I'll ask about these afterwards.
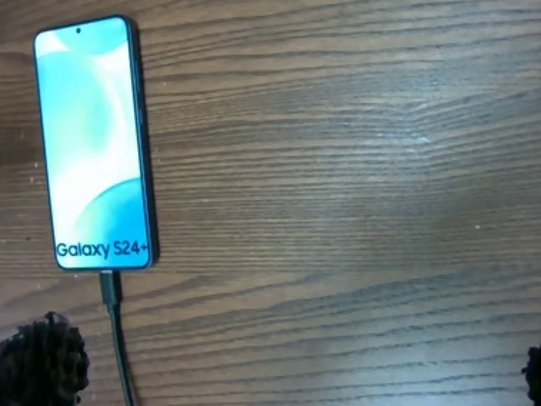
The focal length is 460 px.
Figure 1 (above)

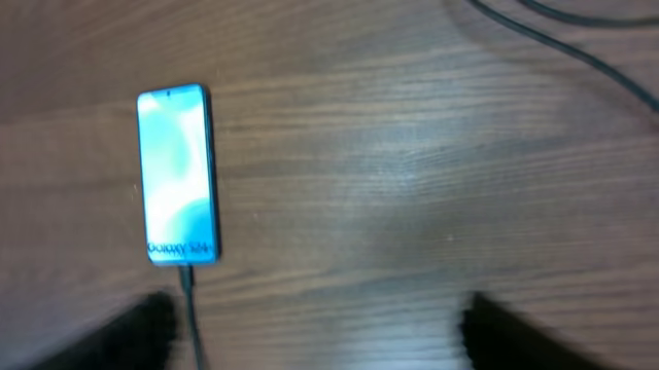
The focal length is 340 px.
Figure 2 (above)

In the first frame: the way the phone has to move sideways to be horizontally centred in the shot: right.
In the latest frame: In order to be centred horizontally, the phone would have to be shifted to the right.
